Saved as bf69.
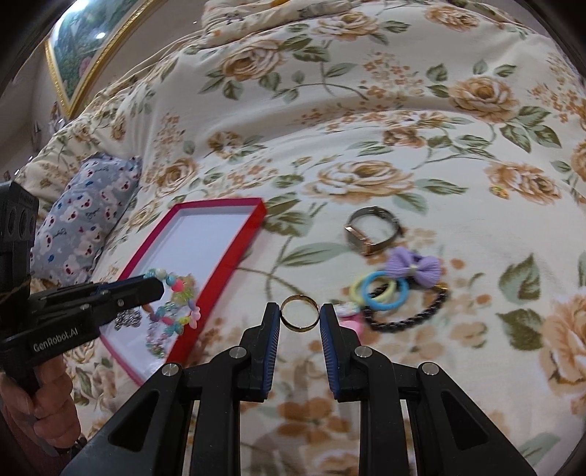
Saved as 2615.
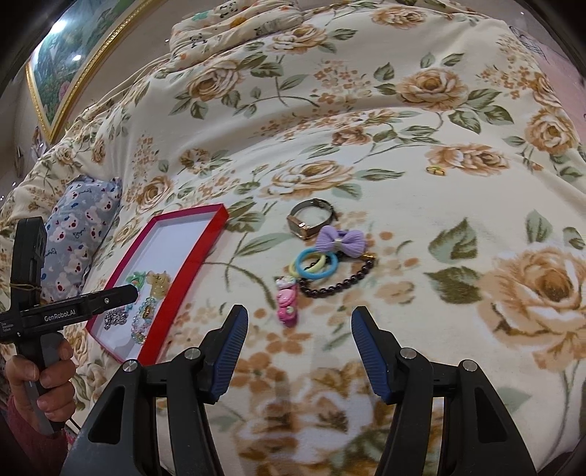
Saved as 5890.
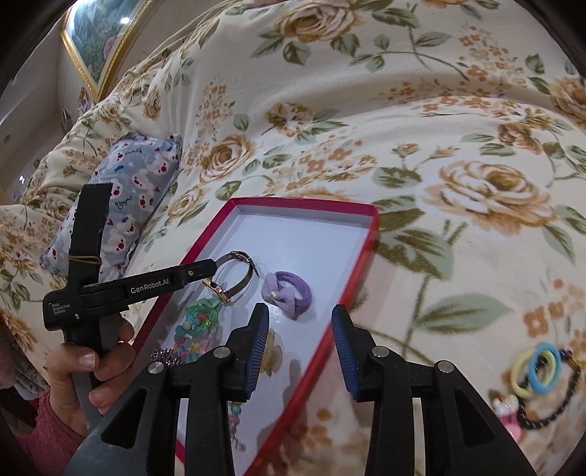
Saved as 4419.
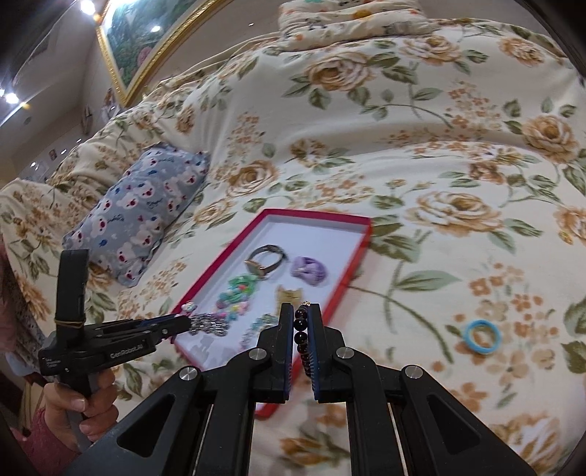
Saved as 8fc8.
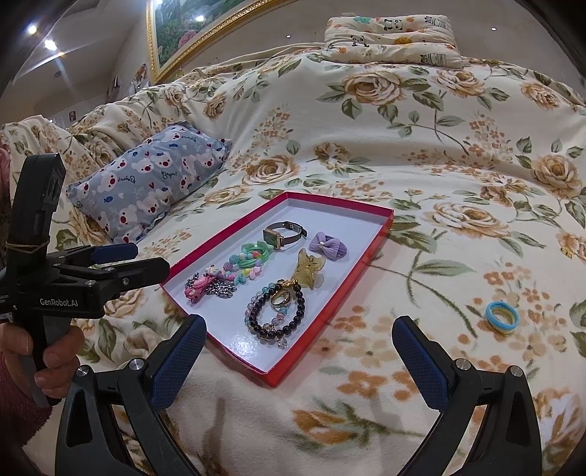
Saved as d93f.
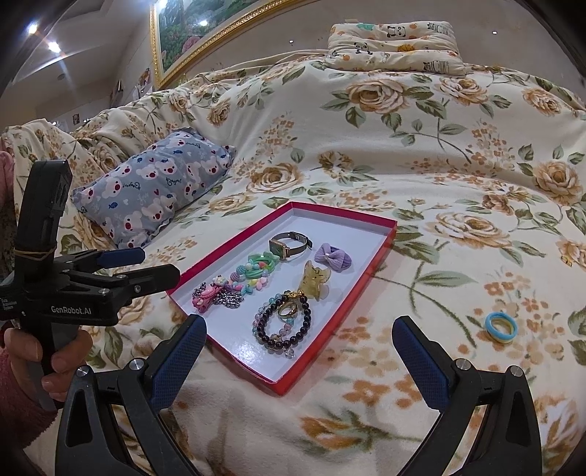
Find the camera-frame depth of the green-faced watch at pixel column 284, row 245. 32 centimeters.
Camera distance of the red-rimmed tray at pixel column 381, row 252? 28 centimeters.
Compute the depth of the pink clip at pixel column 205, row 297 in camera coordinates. 27 centimeters.
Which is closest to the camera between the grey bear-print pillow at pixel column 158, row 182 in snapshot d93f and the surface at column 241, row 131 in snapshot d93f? The grey bear-print pillow at pixel column 158, row 182 in snapshot d93f.
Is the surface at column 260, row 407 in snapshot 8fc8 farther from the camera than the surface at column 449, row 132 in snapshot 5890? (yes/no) No.
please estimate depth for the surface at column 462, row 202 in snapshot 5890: 18 centimeters.
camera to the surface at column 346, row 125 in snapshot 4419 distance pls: 50 centimeters.
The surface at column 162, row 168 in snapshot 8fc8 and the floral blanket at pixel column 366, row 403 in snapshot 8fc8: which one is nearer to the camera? The floral blanket at pixel column 366, row 403 in snapshot 8fc8.
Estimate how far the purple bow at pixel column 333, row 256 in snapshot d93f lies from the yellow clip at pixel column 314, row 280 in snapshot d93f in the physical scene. 6 centimeters.
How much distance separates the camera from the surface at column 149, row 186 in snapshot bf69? 63 centimeters.
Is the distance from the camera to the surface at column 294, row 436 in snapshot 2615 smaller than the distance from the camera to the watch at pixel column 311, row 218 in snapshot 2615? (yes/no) Yes.
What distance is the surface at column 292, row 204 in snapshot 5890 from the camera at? 26 centimeters.
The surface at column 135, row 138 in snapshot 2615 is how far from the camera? 56 centimeters.
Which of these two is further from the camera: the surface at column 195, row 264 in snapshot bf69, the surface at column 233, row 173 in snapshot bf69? The surface at column 233, row 173 in snapshot bf69.
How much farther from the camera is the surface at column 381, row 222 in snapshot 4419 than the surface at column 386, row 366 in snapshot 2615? 27 centimeters.
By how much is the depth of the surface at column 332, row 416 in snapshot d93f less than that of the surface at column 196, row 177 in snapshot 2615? 44 centimeters.
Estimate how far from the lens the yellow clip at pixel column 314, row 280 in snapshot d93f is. 25 centimeters.
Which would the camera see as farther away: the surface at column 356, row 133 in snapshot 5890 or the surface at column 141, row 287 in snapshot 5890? The surface at column 356, row 133 in snapshot 5890.
